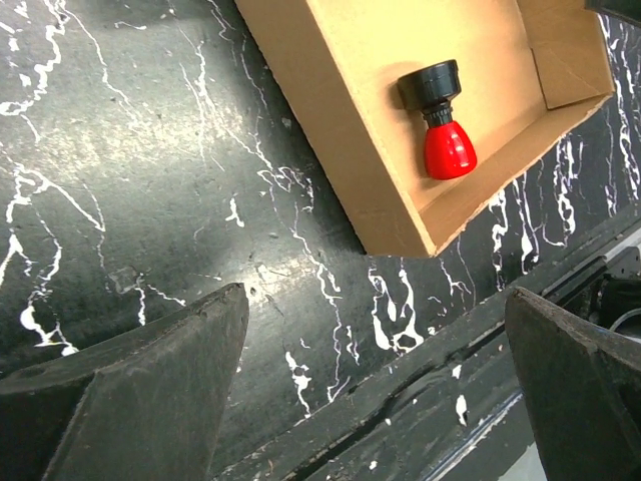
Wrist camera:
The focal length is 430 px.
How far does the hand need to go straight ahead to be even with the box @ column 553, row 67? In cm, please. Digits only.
29.1
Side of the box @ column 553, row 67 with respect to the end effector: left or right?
right
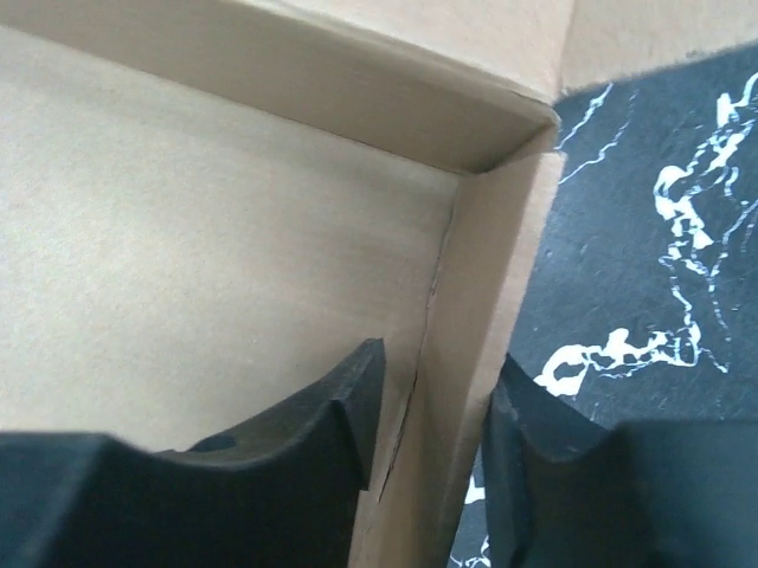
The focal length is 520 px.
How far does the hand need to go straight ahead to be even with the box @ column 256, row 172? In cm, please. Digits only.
4.1
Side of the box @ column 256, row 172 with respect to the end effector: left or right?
left
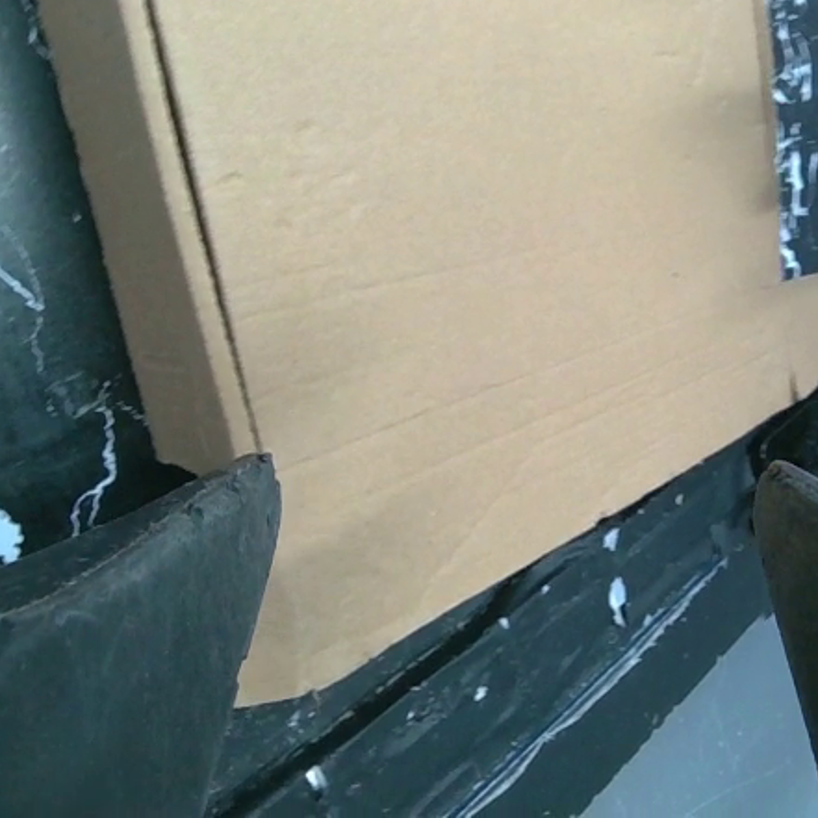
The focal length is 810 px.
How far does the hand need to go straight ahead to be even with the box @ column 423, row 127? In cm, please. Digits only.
11.2
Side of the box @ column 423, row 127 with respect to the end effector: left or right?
left
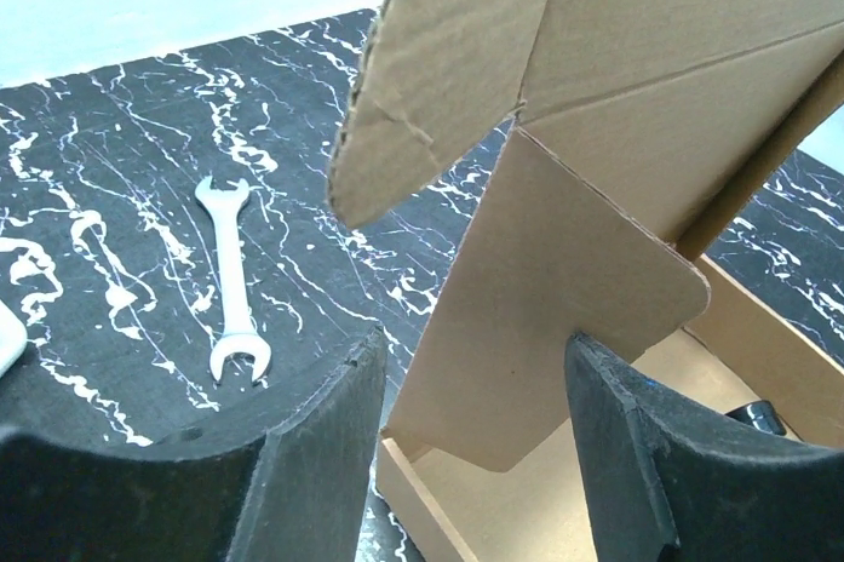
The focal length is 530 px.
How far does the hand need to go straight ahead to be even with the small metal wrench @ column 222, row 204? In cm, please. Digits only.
20.6
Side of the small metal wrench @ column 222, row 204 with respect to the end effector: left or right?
left
